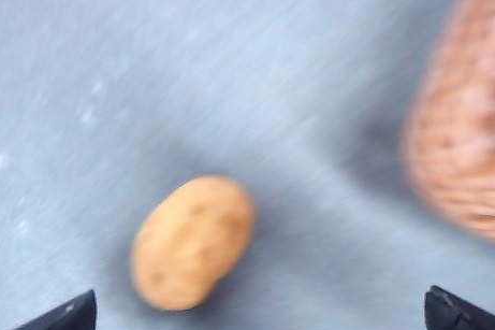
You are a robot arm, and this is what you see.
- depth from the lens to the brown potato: 299 mm
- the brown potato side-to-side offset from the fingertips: left 42 mm
